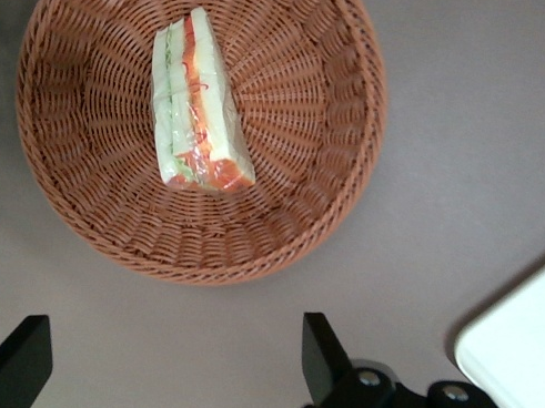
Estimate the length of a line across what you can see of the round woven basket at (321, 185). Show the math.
Real size ≈ 29.1 cm
Opposite edges: (17, 96), (385, 96)
Size in pixels = 385 - 17 = 368 px
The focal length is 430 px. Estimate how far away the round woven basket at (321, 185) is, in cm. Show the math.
Depth = focal length * real size / size in pixels = 430 * 29.1 / 368 = 34.0 cm
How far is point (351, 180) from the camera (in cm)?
33.7
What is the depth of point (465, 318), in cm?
41.8
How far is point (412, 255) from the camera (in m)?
0.409
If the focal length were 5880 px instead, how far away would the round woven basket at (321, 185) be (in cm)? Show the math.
Depth = focal length * real size / size in pixels = 5880 * 29.1 / 368 = 465.0 cm
